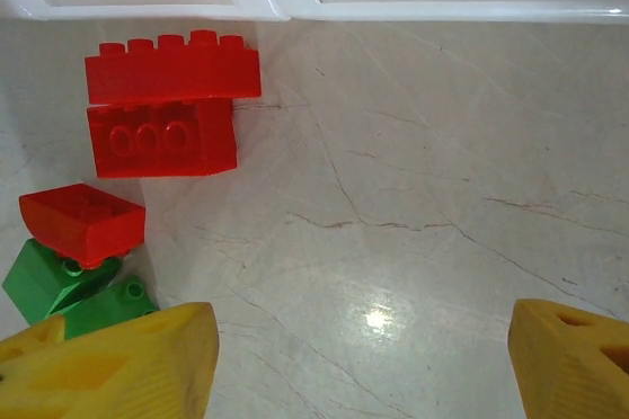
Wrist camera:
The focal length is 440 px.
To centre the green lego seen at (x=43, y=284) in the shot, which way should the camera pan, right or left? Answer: left
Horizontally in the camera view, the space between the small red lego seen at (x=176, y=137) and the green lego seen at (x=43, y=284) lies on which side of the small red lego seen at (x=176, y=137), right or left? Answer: left
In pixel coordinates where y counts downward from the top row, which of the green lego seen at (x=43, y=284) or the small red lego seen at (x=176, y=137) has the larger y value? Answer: the green lego
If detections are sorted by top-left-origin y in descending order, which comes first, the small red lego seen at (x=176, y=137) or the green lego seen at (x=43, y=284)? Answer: the green lego
